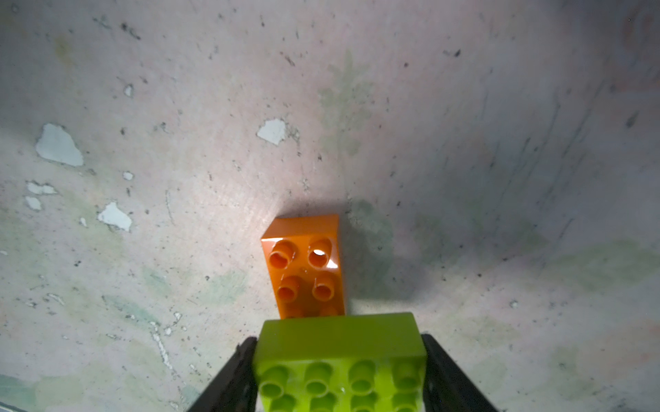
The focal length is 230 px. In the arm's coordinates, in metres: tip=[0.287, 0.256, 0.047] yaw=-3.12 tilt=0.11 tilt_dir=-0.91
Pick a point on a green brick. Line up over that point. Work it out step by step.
Green brick: pixel (333, 364)
Where the gripper would land: (334, 344)
Offset right in the picture ~ 0.000 m
Offset up in the picture ~ 0.014 m (measured parallel to the ground, though from here the point appears below the landing spot)
Picture right, in the arm's axes = (cos(yaw), sin(yaw)) = (cos(-3.12), sin(-3.12)) = (-1.000, -0.022)
Picture up, in the arm's axes = (-sin(yaw), cos(yaw)) = (0.022, -1.000)
Move = offset right * picture right + offset up * picture up = 0.000 * (-1.000, -0.022) + 0.014 * (0.022, -1.000) = (0.000, -0.014) m
Target = tip + move = (0.287, 0.256) + (0.000, -0.014) = (0.287, 0.242) m
Distance to move = sqrt(0.000**2 + (-0.014)**2) = 0.014 m
Lined up before the move (within 0.02 m)? 0.014 < 0.02, so yes
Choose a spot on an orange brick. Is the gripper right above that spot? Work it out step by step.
Orange brick: pixel (299, 241)
Where the gripper would land: (334, 344)
Offset right in the picture ~ -0.014 m
Offset up in the picture ~ 0.039 m
Picture right, in the arm's axes = (cos(yaw), sin(yaw)) = (cos(-3.12), sin(-3.12)) = (-1.000, -0.022)
Picture up, in the arm's axes = (-sin(yaw), cos(yaw)) = (0.022, -1.000)
Move = offset right * picture right + offset up * picture up = -0.014 * (-1.000, -0.022) + 0.039 * (0.022, -1.000) = (0.015, -0.039) m
Target = tip + move = (0.287, 0.256) + (0.015, -0.039) = (0.302, 0.217) m
Distance to move = sqrt(0.015**2 + (-0.039)**2) = 0.042 m
Lined up (within 0.02 m)? 0.042 >= 0.02, so no
